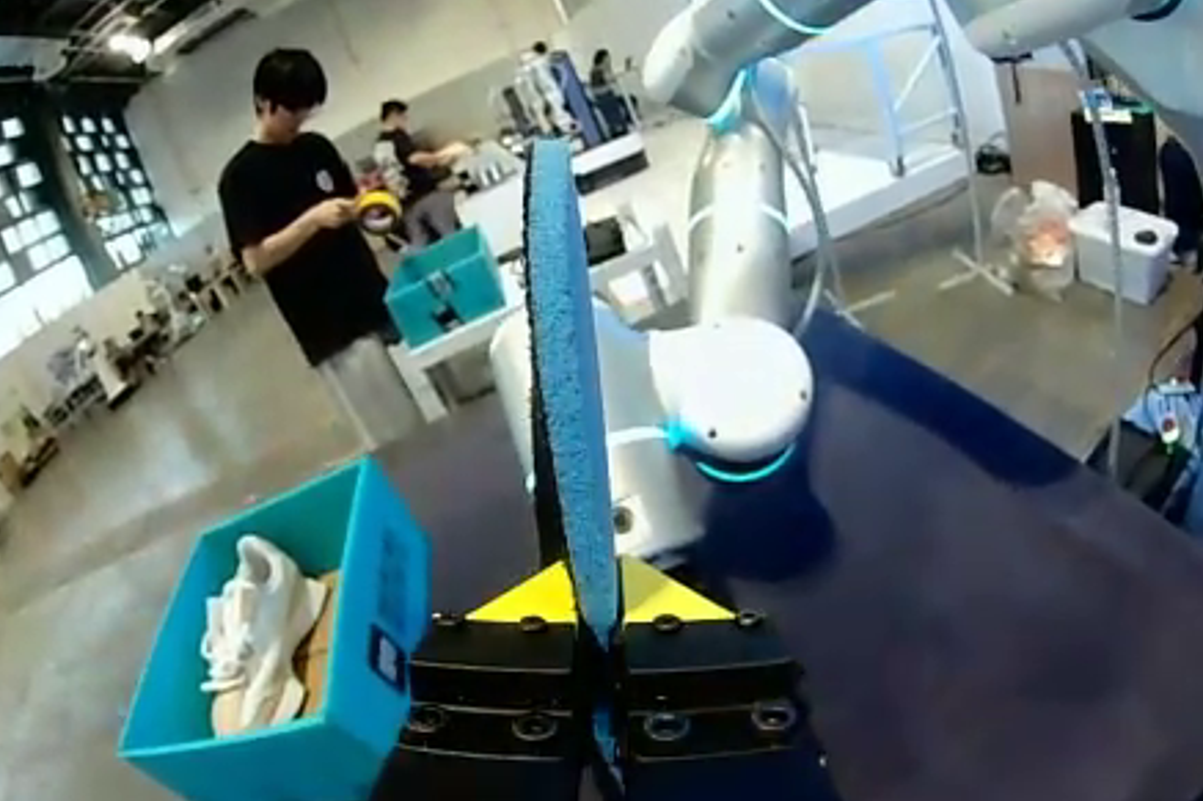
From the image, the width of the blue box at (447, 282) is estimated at 29.9 centimetres.
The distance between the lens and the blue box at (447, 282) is 143.3 centimetres.
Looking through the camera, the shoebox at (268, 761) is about 32.0 centimetres away.
